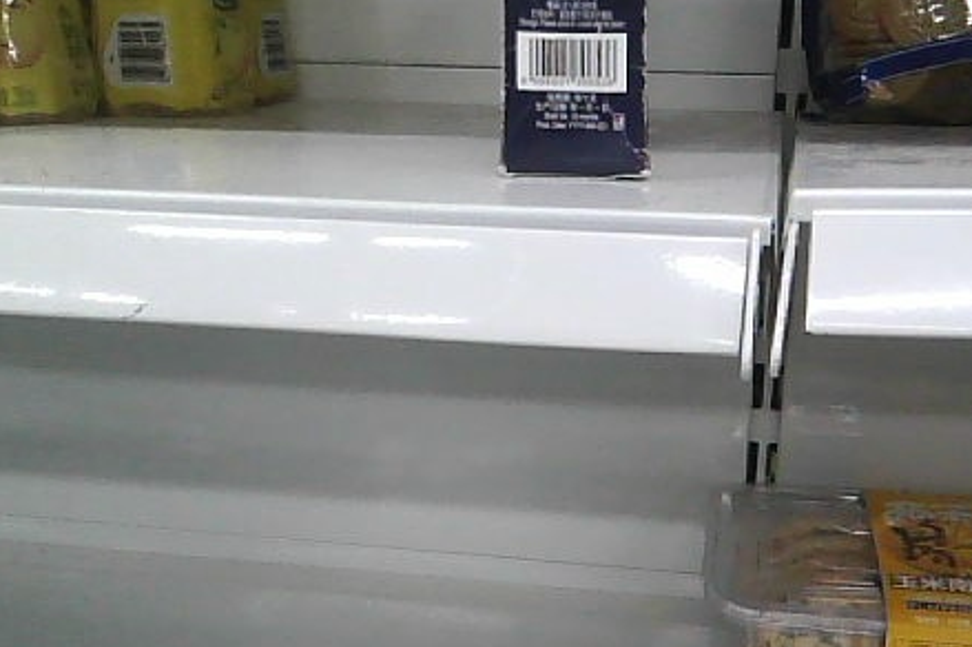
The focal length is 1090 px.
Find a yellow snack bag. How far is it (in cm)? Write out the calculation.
Pixel: (169, 36)
Endpoints: (96, 46), (249, 46)
Apparent span = 249 - 96 = 153 px
Physical span ≈ 6.7 cm
Depth = focal length × physical span / apparent span = 1090 × 6.7 / 153 = 47.7 cm
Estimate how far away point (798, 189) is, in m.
0.261
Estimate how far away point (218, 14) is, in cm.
50.2
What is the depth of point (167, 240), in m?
0.285
